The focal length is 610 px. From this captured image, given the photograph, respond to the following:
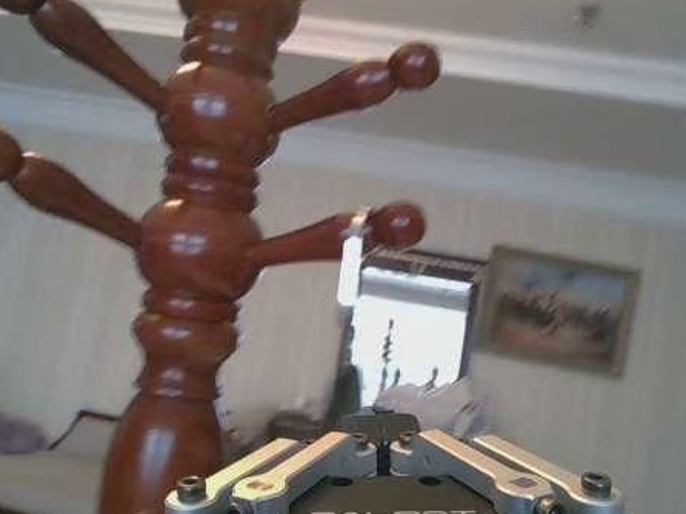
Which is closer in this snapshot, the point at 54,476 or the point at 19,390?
the point at 54,476

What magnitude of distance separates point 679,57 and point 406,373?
76.95 inches

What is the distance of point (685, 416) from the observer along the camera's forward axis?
3.194 m

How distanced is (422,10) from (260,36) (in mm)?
2186

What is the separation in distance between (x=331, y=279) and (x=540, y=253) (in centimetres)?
118.6

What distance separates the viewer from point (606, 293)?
10.937 ft

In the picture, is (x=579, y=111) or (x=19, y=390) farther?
(x=19, y=390)

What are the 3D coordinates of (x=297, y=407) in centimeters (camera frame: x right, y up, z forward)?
(-24.0, -79.9, 319.0)

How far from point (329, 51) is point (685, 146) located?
1.743 metres

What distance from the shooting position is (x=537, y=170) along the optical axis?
3.483 meters

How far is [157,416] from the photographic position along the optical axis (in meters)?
0.383

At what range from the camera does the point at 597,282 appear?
3.348 metres

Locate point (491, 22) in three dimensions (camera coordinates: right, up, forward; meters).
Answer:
(0.579, 0.913, 2.396)

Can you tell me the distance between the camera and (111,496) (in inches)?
14.82

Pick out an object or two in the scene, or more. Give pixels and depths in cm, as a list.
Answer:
- reddish-brown wooden post (203, 216): 38.7 cm

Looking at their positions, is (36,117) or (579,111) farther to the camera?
(36,117)

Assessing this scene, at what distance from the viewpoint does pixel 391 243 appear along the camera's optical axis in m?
0.356

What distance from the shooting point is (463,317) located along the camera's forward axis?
10.995 feet
